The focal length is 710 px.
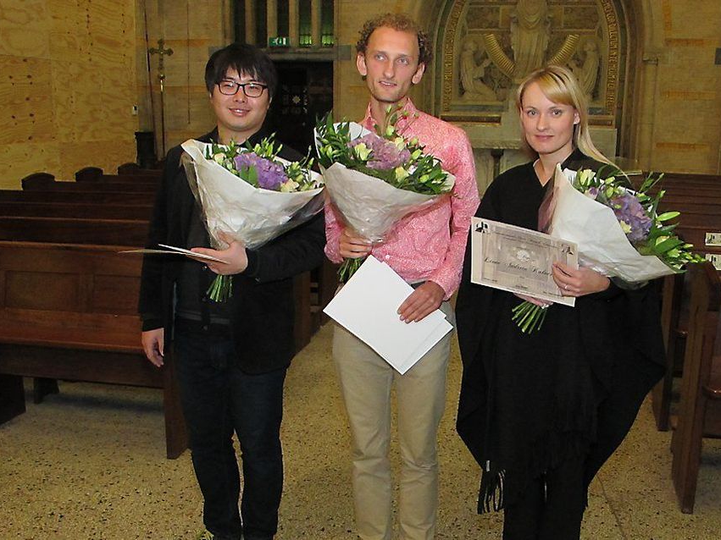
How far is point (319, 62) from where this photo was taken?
10679mm

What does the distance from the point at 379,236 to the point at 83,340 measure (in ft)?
6.79

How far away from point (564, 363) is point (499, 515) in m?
1.15

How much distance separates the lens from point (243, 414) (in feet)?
7.45

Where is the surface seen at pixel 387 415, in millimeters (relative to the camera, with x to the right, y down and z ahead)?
(88, 469, 2282)

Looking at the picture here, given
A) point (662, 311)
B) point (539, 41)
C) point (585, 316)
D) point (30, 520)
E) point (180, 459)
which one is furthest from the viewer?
point (539, 41)

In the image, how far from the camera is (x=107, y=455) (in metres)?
3.38

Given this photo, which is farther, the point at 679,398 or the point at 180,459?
the point at 679,398

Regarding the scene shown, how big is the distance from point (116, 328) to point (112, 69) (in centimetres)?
731

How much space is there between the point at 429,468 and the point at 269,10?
9711 mm

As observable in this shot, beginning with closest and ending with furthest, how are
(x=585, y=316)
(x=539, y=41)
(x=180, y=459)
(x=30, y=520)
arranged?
(x=585, y=316) < (x=30, y=520) < (x=180, y=459) < (x=539, y=41)

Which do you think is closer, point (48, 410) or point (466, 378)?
point (466, 378)

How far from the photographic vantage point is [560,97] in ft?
6.25

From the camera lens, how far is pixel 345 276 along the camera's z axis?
220 centimetres

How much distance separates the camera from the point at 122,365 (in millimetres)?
3632

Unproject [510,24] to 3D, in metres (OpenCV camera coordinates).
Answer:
(2.26, -3.72, 10.64)

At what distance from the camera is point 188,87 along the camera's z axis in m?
10.9

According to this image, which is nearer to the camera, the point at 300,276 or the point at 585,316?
the point at 585,316

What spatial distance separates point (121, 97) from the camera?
10.2 metres

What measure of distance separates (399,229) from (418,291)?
0.20m

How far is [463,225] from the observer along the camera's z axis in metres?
2.17

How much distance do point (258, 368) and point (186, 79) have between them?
958 cm

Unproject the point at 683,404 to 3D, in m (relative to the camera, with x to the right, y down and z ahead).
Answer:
(1.42, 0.59, 3.09)
